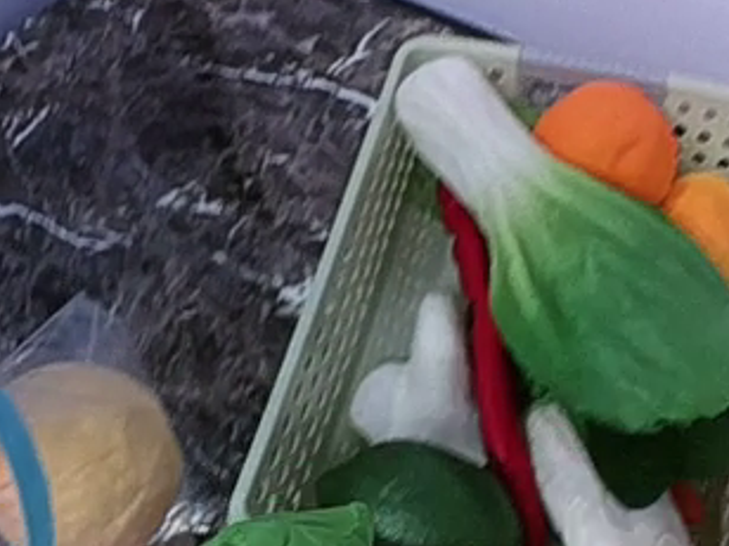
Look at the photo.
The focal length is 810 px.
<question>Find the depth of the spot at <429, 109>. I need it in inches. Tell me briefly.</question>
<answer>Roughly 15.6 in from the viewpoint.</answer>
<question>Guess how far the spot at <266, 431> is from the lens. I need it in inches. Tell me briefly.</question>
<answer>11.9 in from the camera.</answer>
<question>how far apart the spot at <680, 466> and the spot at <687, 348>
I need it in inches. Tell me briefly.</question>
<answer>Estimated: 2.6 in.</answer>
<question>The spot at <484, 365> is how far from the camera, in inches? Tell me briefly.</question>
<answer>The camera is 14.2 in from the spot at <484, 365>.</answer>
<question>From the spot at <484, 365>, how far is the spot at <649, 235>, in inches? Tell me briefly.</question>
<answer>It comes to 3.7 in.</answer>
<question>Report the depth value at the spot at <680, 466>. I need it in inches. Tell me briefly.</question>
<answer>That's 12.4 in.</answer>
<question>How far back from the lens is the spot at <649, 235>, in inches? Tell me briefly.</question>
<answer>Looks like 12.5 in.</answer>
